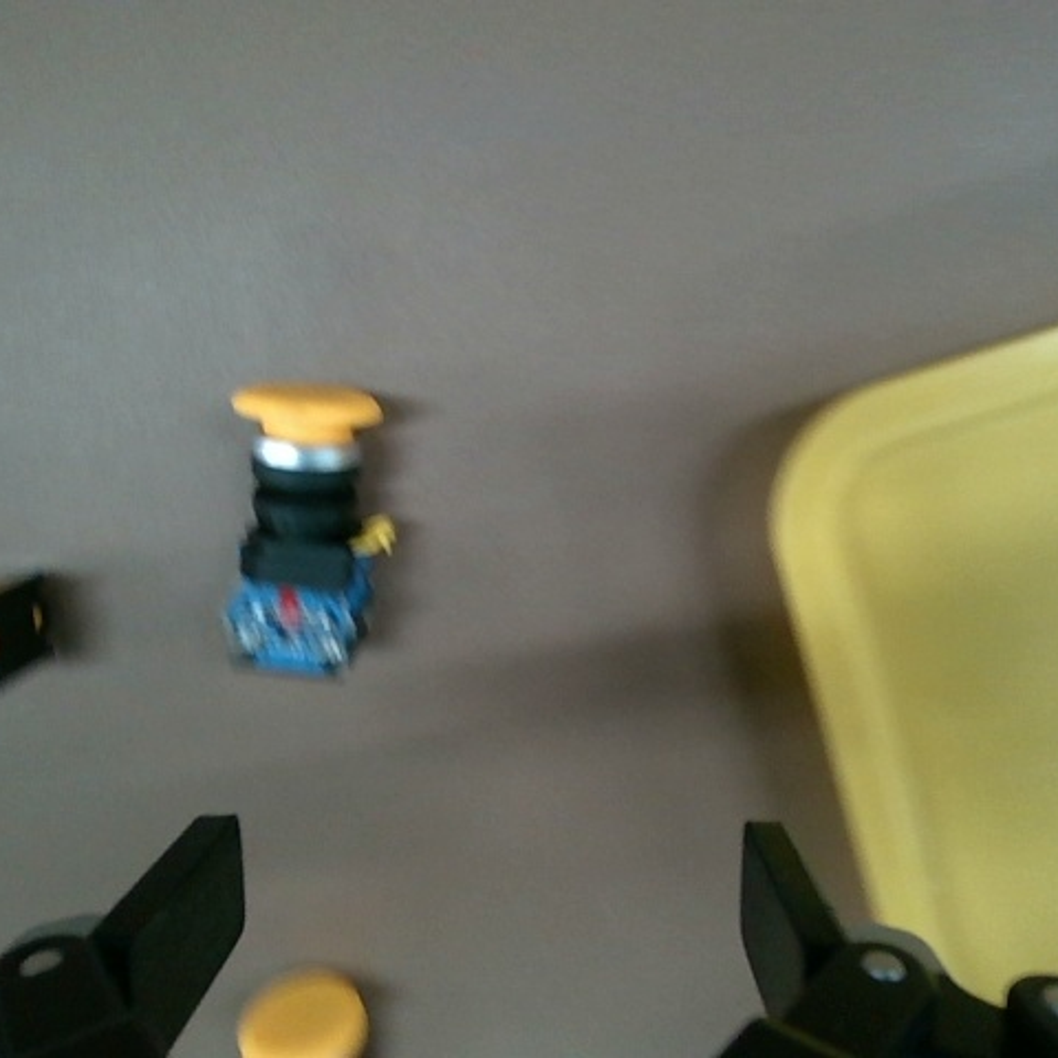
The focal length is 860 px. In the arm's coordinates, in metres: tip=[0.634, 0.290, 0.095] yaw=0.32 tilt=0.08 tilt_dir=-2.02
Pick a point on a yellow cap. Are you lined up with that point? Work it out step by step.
Yellow cap: at (300, 413)
Where the gripper would land: (538, 667)
Error right in the picture ≈ -0.061 m
Error up in the picture ≈ 0.079 m
Picture right, in the arm's axes = (cos(yaw), sin(yaw)) = (cos(0.32), sin(0.32)) = (0.949, 0.315)
Picture up, in the arm's axes = (-sin(yaw), cos(yaw)) = (-0.315, 0.949)
Move = error right × picture right + error up × picture up = -0.061 × (0.949, 0.315) + 0.079 × (-0.315, 0.949) = (-0.083, 0.056) m
Goal = tip + move = (0.634, 0.290) + (-0.083, 0.056) = (0.551, 0.346) m
Distance to move = √((-0.083)² + 0.056²) = 0.100 m
Lined up (within 0.02 m)? 0.100 ≥ 0.02, so no
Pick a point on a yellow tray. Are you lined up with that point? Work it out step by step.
Yellow tray: at (1017, 527)
Where the gripper would land: (538, 667)
Error right in the picture ≈ 0.142 m
Error up in the picture ≈ 0.044 m
Picture right, in the arm's axes = (cos(yaw), sin(yaw)) = (cos(0.32), sin(0.32)) = (0.949, 0.315)
Picture up, in the arm's axes = (-sin(yaw), cos(yaw)) = (-0.315, 0.949)
Move = error right × picture right + error up × picture up = 0.142 × (0.949, 0.315) + 0.044 × (-0.315, 0.949) = (0.121, 0.086) m
Goal = tip + move = (0.634, 0.290) + (0.121, 0.086) = (0.755, 0.376) m
Distance to move = √(0.121² + 0.086²) = 0.148 m
Lined up (within 0.02 m)? 0.148 ≥ 0.02, so no
